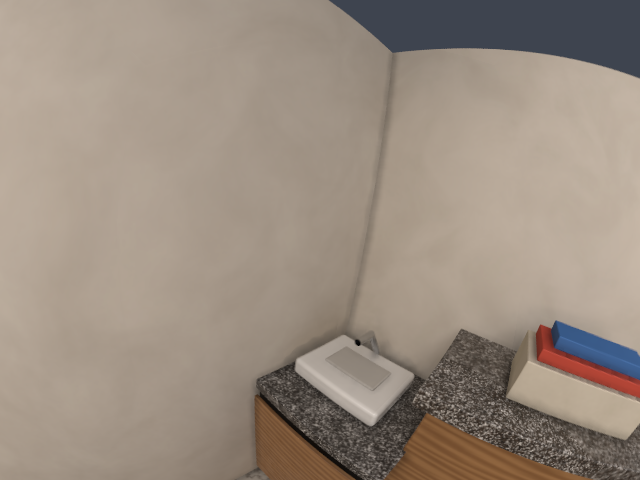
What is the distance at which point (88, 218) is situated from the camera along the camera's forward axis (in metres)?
0.429

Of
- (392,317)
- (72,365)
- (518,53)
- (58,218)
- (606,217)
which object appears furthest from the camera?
(392,317)

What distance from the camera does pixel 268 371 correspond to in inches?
40.91

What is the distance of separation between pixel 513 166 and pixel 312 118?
79.2cm

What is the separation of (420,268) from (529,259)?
492 mm

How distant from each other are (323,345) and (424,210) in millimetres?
789

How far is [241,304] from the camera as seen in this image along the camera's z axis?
841mm

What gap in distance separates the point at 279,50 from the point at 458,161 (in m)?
0.805

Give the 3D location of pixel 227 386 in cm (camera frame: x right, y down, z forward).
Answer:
(-37.4, 59.2, 88.2)

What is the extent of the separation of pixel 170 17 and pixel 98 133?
342mm

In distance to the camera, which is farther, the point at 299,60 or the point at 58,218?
the point at 299,60

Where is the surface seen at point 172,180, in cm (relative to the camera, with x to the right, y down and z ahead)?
(-37.4, -15.1, 57.0)

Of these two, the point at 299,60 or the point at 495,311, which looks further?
the point at 495,311

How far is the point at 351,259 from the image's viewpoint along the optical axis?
1258 mm

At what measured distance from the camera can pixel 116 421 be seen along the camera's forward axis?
0.533 meters

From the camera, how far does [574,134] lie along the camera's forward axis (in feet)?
1.873

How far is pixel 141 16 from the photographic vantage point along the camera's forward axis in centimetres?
34.4

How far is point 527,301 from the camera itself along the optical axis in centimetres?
77.0

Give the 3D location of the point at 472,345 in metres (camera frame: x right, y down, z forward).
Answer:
(0.566, 0.391, 0.788)

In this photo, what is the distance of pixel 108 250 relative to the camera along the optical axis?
0.484m

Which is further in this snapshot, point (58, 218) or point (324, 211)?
point (324, 211)

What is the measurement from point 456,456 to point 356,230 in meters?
1.047

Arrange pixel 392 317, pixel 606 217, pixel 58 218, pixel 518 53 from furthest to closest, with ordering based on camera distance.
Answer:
1. pixel 392 317
2. pixel 518 53
3. pixel 606 217
4. pixel 58 218
